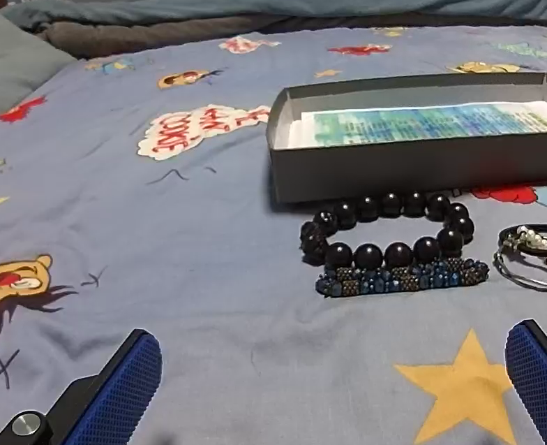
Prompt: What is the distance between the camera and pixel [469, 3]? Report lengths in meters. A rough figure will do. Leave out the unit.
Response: 1.05

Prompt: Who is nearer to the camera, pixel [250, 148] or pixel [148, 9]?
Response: pixel [250, 148]

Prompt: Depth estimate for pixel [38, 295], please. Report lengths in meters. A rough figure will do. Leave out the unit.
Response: 0.21

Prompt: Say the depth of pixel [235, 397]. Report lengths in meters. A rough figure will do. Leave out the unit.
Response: 0.15

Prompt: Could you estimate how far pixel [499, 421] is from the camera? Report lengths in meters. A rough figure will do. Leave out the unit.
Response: 0.12

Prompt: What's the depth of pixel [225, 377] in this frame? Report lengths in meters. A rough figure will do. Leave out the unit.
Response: 0.15

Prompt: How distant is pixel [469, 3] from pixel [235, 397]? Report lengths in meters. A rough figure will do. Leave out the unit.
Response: 1.29

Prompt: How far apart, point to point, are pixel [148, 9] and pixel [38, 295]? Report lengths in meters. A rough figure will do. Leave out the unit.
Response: 1.13

